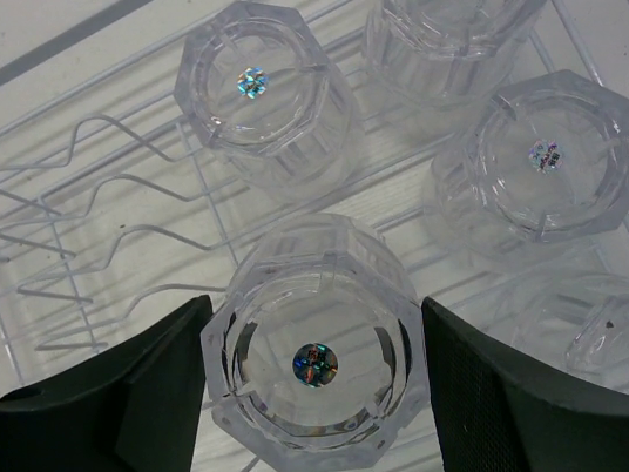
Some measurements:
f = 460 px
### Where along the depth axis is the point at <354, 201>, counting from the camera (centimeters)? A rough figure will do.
Close to 29 cm.

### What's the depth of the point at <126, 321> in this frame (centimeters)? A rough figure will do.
It's 32 cm away.

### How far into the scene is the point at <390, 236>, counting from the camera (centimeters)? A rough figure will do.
It's roughly 29 cm from the lens.

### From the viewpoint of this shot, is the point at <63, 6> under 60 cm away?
yep

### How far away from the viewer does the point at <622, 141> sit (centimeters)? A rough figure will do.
Roughly 17 cm from the viewpoint.

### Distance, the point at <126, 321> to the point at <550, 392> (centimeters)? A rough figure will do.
About 30 cm.

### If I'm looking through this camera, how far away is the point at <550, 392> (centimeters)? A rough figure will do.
Around 7 cm.

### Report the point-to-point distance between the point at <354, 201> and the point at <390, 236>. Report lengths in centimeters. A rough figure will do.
About 3 cm.

